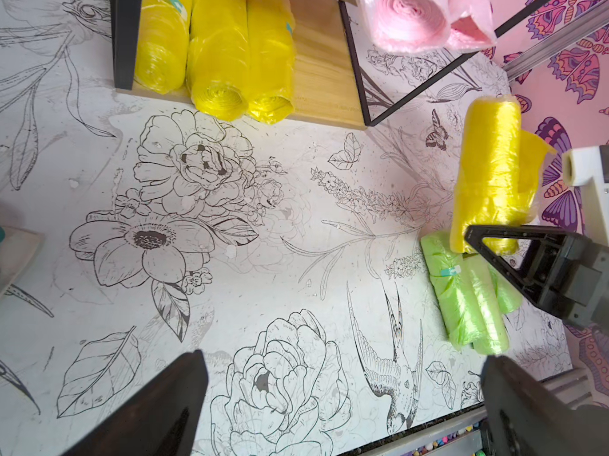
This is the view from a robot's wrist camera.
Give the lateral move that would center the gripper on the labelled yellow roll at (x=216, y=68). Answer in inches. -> left: 4.5
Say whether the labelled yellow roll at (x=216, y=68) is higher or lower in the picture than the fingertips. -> higher
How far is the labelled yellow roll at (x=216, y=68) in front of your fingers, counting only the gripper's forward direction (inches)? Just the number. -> 8.7
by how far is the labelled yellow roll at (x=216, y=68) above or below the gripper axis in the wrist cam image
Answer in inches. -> up: 2.7
